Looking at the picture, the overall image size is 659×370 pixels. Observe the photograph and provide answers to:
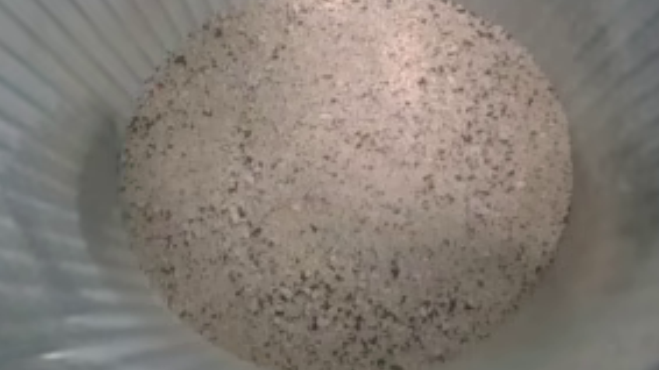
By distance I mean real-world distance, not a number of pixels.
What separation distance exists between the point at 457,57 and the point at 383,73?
0.016 metres

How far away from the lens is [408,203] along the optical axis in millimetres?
153

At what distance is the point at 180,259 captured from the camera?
5.97 inches

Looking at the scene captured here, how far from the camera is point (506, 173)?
154 mm

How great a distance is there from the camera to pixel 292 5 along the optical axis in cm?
16.2

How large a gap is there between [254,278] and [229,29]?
0.053 meters

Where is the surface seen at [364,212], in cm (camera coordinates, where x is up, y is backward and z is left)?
(-0.6, -15.3, -0.7)

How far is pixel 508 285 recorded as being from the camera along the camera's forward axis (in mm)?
149

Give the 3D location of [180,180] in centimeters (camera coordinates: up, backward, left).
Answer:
(0.1, -15.5, 3.1)

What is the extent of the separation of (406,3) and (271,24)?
0.029 m

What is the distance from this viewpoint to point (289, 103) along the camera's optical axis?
0.158 meters

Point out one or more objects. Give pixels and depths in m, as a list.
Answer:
- cup [345,145]: 0.156 m

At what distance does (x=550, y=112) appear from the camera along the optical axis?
15.5 centimetres

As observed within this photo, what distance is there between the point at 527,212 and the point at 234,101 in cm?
6.3

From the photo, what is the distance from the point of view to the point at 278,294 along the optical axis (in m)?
0.150
